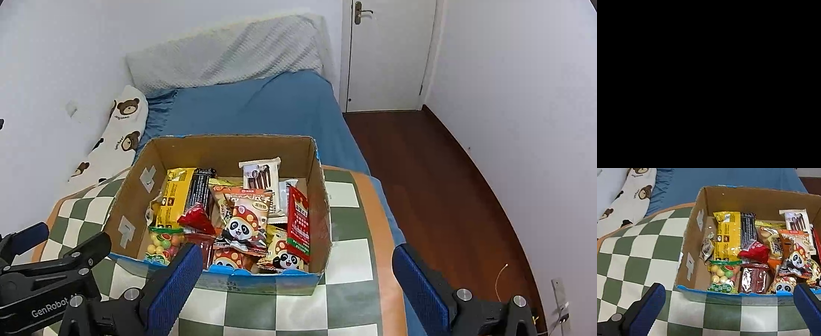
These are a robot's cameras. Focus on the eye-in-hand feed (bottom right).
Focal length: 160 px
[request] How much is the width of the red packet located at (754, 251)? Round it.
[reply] 2 inches
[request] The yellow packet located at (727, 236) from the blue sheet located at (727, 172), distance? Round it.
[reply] 39 inches
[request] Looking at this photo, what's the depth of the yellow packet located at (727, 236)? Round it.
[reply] 14 inches
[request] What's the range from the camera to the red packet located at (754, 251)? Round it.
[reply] 12 inches
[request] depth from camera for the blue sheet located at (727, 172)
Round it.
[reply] 47 inches
